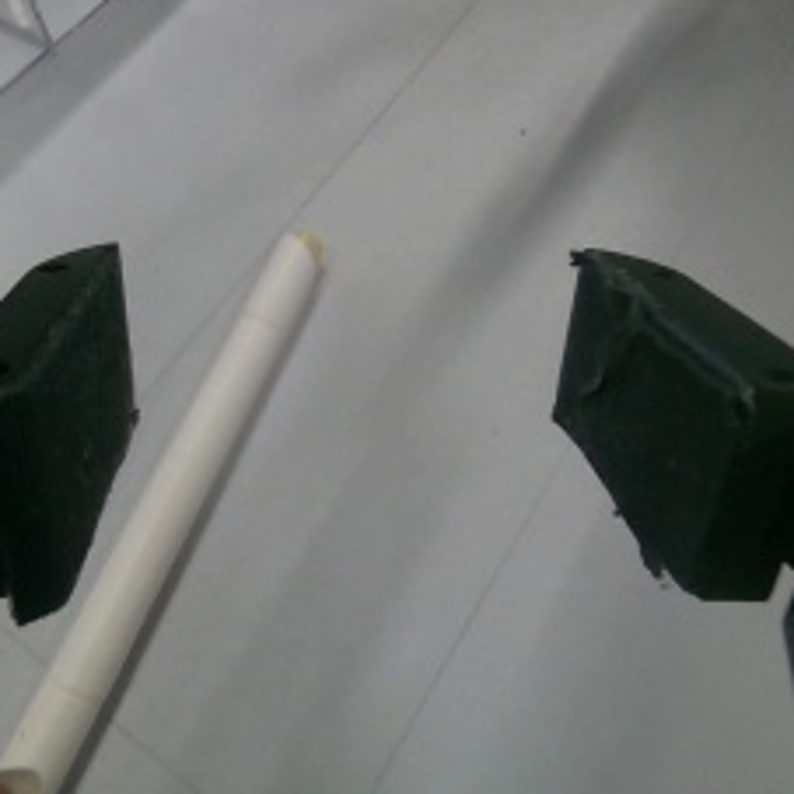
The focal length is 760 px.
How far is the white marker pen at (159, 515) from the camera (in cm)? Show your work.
Actual span ≈ 1.5 cm
Edges: (139, 505), (198, 534)
Apparent span = √((198 - 139)² + (534 - 505)²) = 66 px
Depth = focal length · actual span / apparent span = 760 · 1.5 / 66 = 17.3 cm
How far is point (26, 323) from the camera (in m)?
0.089
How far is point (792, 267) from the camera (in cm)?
19.2
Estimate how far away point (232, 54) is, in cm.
24.1
